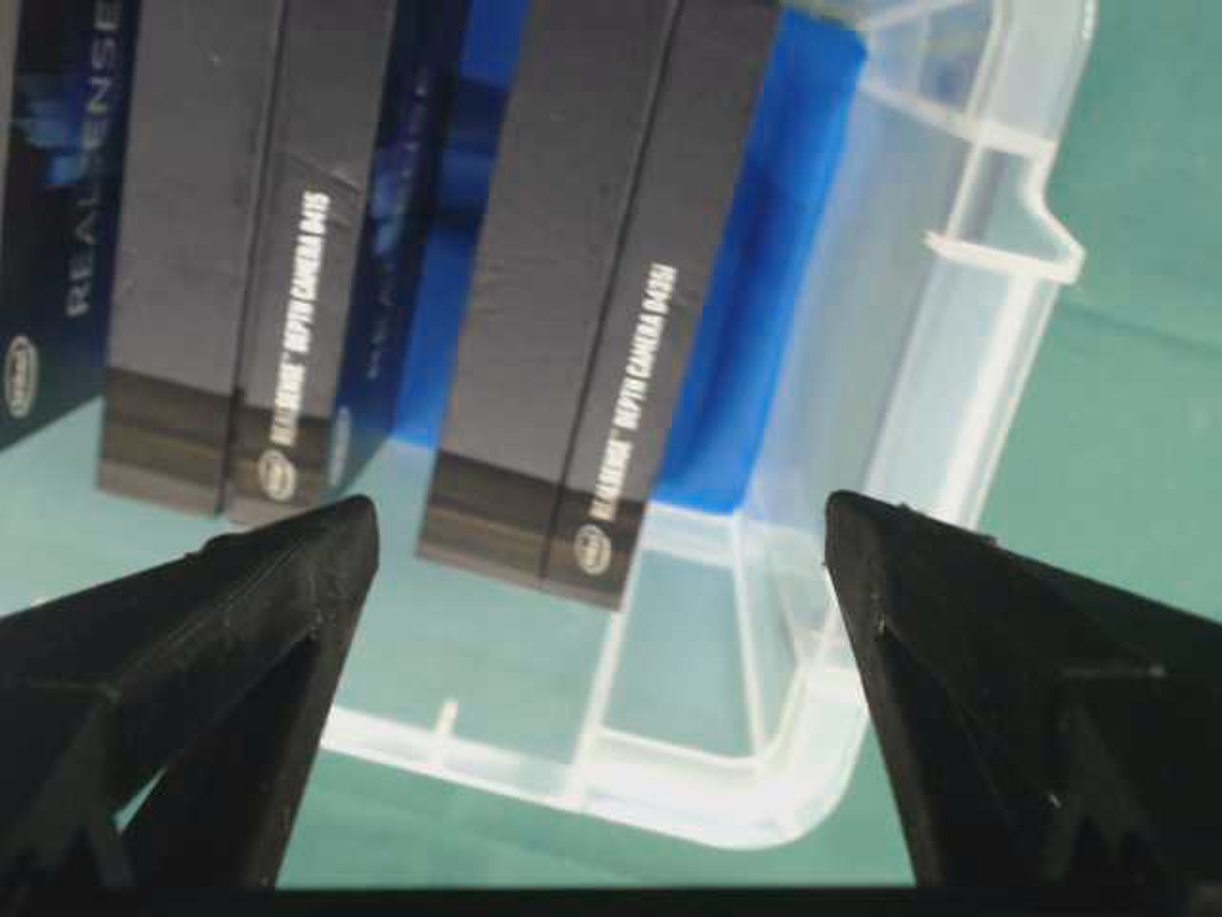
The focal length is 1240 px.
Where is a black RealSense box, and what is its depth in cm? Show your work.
Position in the image: (205, 56)
Edge pixels: (122, 242), (251, 257)
Span in pixels = sqrt((251 - 122)^2 + (257 - 242)^2) = 130 px
Physical span ≈ 3.1 cm
Depth = focal length * physical span / span in pixels = 1240 * 3.1 / 130 = 29.6 cm
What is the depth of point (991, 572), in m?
0.115
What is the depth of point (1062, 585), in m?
0.111
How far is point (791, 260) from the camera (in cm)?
35.8
